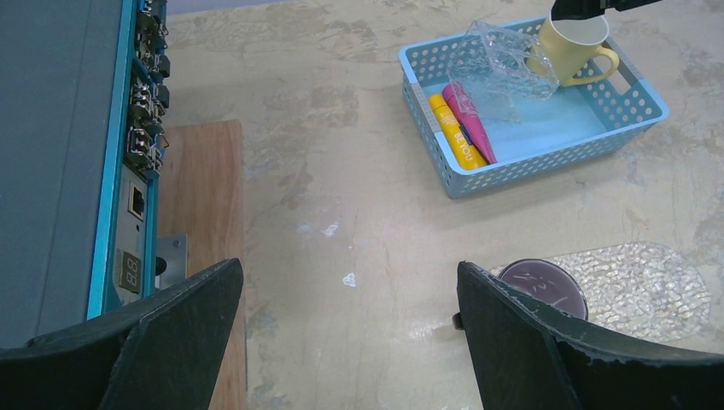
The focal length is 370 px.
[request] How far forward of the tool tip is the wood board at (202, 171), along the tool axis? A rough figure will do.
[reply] Looks like 29 cm.
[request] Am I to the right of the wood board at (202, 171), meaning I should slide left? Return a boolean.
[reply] True
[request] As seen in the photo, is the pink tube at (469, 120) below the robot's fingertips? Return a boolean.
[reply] False.
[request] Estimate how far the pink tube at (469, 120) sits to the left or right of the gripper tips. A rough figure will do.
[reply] Maybe 15 cm to the right.
